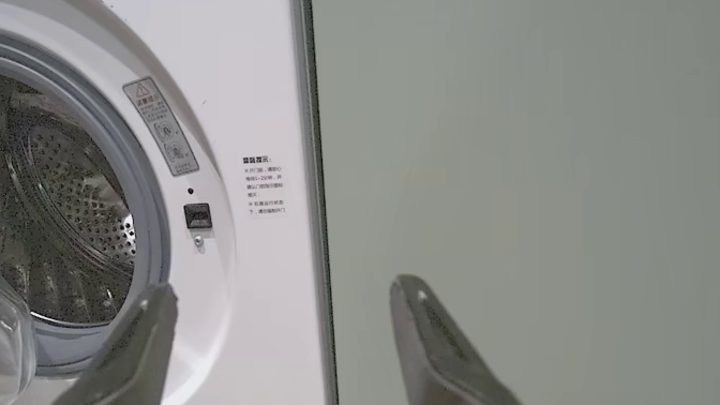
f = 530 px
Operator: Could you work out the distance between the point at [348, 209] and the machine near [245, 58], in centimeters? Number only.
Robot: 13.1
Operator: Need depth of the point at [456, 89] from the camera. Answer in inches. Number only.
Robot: 14.4
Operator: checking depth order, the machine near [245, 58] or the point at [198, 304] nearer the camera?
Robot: machine near [245, 58]
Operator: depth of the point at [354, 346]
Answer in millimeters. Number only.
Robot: 436
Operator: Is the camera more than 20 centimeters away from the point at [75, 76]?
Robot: Yes.
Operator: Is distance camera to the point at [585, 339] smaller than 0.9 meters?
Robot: Yes.
